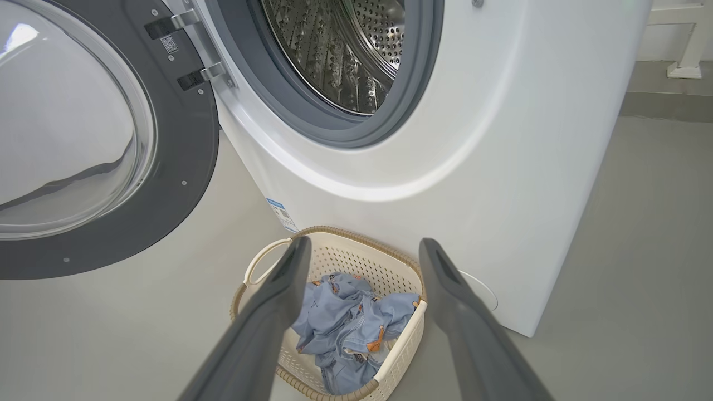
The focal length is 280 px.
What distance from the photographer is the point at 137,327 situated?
0.59 metres

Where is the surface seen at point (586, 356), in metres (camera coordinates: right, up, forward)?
(0.312, -0.211, 0.360)

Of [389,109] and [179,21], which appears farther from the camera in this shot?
[179,21]

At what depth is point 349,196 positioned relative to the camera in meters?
0.42

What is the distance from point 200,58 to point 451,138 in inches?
14.69

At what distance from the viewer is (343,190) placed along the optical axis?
430mm

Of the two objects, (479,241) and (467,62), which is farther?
(479,241)

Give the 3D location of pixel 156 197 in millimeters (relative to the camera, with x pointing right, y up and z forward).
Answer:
(-316, 6, 431)

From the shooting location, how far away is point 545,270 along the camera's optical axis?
0.924 feet

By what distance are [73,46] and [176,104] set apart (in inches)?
4.88

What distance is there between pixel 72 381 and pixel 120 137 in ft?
1.75

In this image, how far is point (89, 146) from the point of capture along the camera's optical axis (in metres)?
0.37

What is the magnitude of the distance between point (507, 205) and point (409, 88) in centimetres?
14.5

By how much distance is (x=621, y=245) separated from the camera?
1.510ft

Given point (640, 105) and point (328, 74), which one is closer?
point (328, 74)

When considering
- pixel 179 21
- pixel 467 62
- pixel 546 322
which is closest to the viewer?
pixel 467 62

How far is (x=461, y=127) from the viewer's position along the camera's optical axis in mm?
249

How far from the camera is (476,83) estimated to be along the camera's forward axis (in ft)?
0.72

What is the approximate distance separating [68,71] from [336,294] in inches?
18.22

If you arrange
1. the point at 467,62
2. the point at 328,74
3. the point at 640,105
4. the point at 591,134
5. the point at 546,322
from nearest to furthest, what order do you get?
the point at 591,134 → the point at 467,62 → the point at 546,322 → the point at 328,74 → the point at 640,105

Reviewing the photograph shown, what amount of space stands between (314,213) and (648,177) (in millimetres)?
690

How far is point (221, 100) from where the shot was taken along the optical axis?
447 millimetres

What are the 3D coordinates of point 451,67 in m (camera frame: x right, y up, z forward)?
(0.079, 0.111, 0.226)
